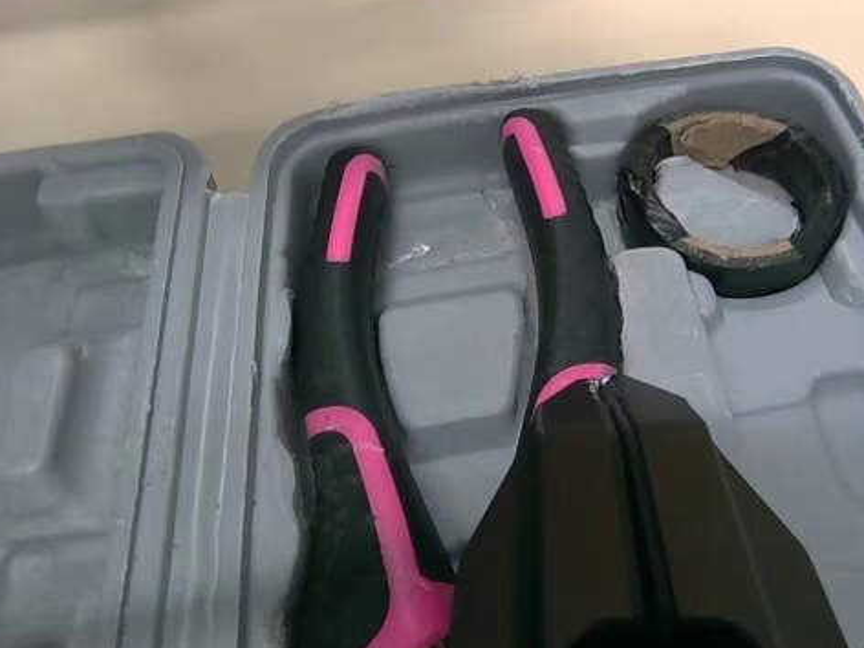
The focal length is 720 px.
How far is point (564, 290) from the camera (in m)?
0.121
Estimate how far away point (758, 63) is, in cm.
15.1
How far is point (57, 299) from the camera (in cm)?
14.8
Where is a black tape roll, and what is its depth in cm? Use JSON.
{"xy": [780, 152], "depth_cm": 14.9}
